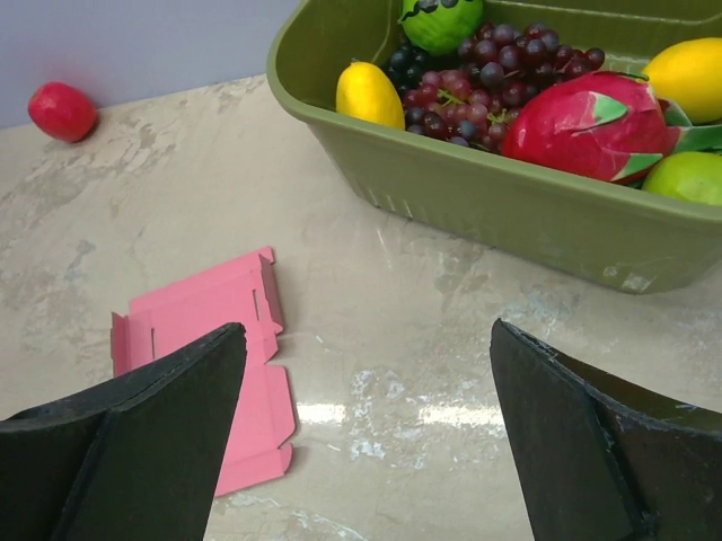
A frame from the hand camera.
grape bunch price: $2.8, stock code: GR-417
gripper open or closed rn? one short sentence The gripper is open.
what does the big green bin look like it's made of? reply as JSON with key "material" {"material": "plastic"}
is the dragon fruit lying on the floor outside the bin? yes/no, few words No, it's in the bin.
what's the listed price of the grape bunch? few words $2.8
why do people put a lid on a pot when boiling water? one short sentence The lid traps heat so the water boils faster.
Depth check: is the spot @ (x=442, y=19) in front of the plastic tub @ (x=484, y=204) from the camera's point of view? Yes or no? No.
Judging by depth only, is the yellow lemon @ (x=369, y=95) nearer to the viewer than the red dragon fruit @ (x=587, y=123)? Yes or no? No.
